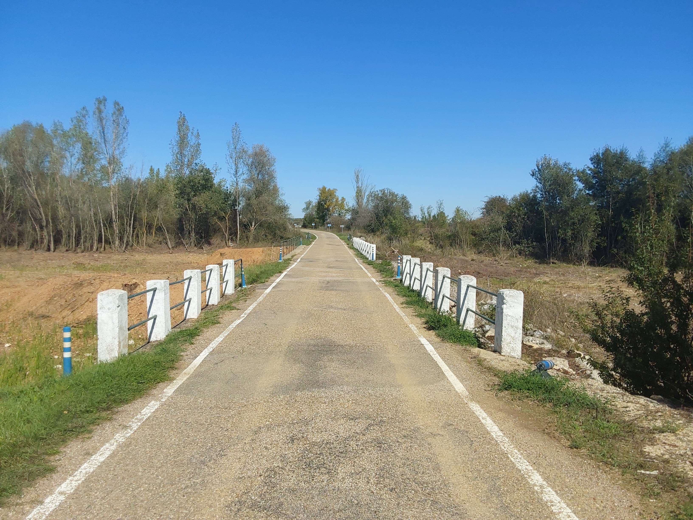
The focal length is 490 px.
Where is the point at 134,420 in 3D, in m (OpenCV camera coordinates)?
(-2.40, 1.82, 5.56)

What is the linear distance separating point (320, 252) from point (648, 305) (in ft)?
123

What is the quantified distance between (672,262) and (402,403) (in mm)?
5508

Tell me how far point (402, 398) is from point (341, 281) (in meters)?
14.8

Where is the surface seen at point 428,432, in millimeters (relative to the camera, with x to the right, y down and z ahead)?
(884, 1854, 5293)

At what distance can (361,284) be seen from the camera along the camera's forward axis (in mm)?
20609

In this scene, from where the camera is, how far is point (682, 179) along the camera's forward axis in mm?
29312

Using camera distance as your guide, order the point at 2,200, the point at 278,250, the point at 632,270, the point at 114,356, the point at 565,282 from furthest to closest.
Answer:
the point at 2,200
the point at 278,250
the point at 565,282
the point at 632,270
the point at 114,356

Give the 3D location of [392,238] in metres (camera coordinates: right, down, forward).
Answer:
(4.51, -2.07, 48.19)

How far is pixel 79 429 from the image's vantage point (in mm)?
5285

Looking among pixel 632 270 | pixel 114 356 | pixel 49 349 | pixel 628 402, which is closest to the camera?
pixel 628 402

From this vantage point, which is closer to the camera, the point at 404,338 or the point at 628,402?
the point at 628,402

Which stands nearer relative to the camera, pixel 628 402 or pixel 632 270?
pixel 628 402

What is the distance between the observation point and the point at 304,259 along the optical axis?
117 ft

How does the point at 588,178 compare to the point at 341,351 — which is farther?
the point at 588,178

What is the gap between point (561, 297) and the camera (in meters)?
18.6

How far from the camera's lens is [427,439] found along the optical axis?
509 cm

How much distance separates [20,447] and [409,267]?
52.7 feet

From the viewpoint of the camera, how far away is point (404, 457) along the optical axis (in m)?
4.65

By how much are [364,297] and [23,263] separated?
33910 millimetres

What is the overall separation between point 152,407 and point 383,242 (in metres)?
42.6

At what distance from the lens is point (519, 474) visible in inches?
172

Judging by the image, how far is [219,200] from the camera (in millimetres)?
60562
